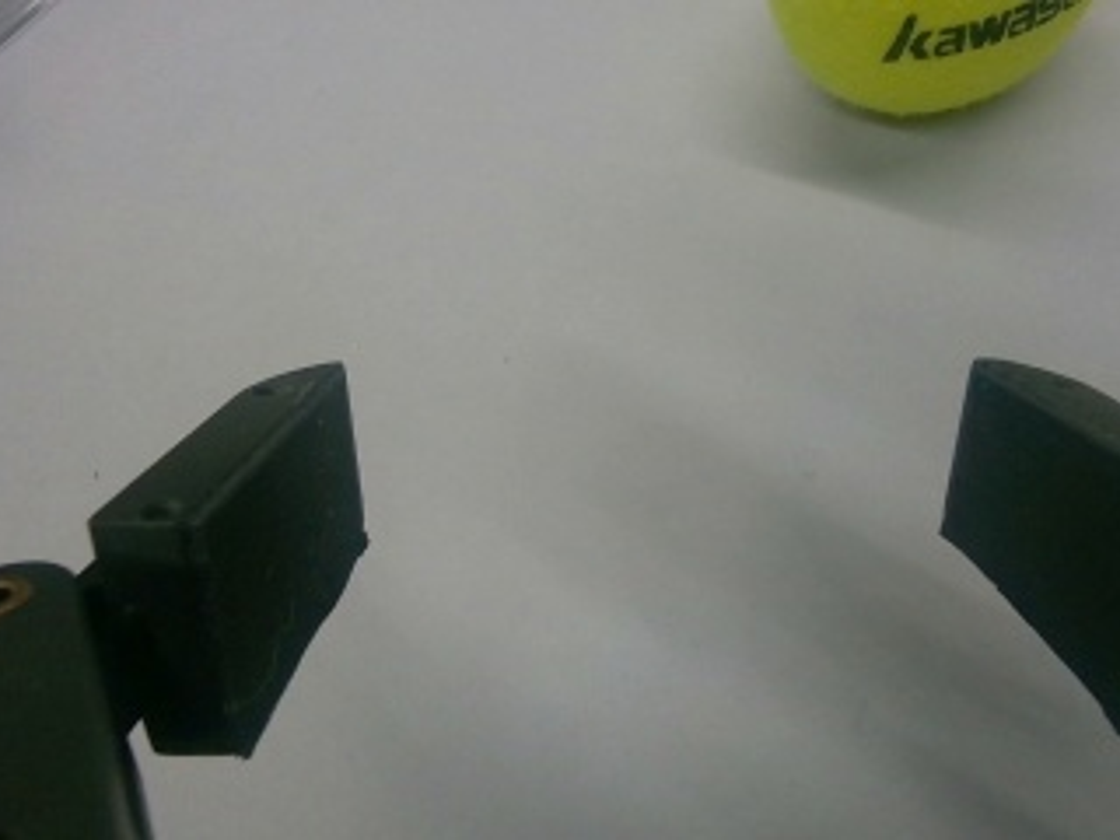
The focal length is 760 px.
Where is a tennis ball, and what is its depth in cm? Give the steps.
Location: (908, 57)
Endpoints: (796, 57), (1048, 57)
Size in pixels = 1048 - 796 = 252 px
Real size ≈ 4.7 cm
Distance = focal length * real size / size in pixels = 760 * 4.7 / 252 = 14.2 cm
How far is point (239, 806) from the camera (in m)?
0.142
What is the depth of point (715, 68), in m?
0.200
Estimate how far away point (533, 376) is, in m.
0.171
